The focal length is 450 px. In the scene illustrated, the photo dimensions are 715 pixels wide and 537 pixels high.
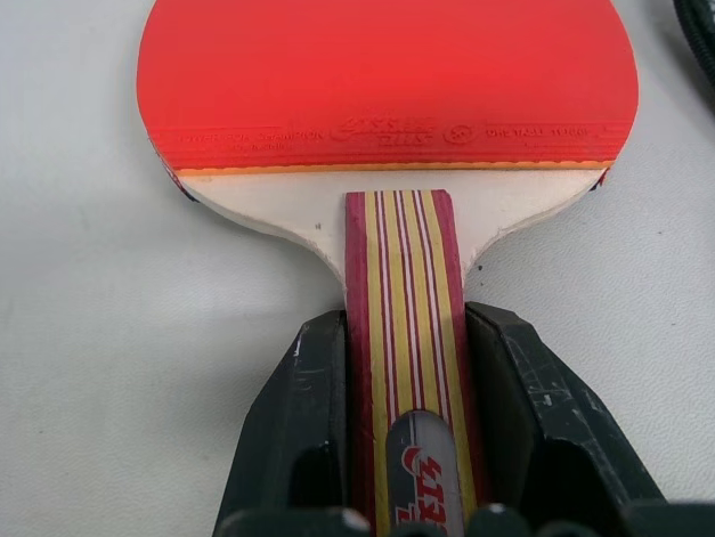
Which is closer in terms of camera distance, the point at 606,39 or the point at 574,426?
the point at 574,426

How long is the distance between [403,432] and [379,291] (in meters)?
0.03

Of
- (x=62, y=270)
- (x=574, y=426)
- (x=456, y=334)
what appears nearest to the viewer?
(x=574, y=426)

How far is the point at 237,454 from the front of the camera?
0.06m

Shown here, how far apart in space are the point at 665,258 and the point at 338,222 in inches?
3.50

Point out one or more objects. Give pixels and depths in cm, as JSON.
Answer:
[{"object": "table tennis paddle", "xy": [383, 76], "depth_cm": 12.7}]

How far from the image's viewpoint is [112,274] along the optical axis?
117 mm

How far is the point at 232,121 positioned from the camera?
0.406ft

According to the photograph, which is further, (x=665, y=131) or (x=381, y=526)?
(x=665, y=131)

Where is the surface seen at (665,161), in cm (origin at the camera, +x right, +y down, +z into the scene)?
(9.0, -3.1, 13.0)

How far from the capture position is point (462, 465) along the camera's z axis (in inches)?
3.05

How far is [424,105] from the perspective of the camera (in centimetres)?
12.5

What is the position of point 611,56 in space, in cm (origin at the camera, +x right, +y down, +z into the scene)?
(7.7, -6.4, 13.5)

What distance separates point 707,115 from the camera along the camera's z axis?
0.14 meters

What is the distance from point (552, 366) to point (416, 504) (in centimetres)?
3.1

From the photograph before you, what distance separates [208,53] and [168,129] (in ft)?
0.09

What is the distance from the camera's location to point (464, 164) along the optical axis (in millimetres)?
121

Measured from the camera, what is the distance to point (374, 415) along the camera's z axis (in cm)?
8.1
